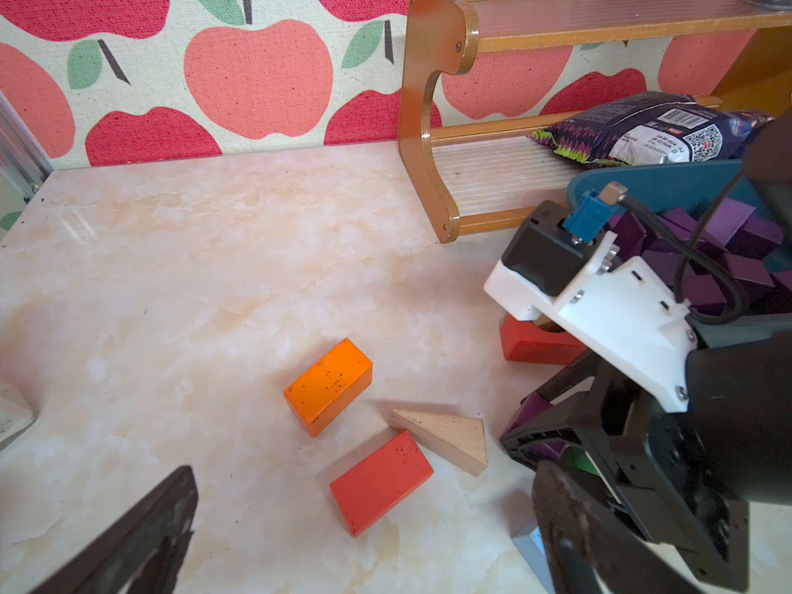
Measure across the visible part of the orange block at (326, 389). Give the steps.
True size: about 6.0 cm
Endpoints: (297, 416), (365, 355)
Apparent size = sqrt((365 - 297)^2 + (416 - 355)^2) = 91 px
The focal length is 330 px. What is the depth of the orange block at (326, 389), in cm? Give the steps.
Distance from the camera = focal length * true size / apparent size = 330 * 6.0 / 91 = 21.8 cm
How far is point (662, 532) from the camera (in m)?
0.12
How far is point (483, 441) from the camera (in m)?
0.20
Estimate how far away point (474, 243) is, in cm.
35.0
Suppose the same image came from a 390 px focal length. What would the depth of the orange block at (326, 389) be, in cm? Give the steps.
Distance from the camera = focal length * true size / apparent size = 390 * 6.0 / 91 = 25.7 cm
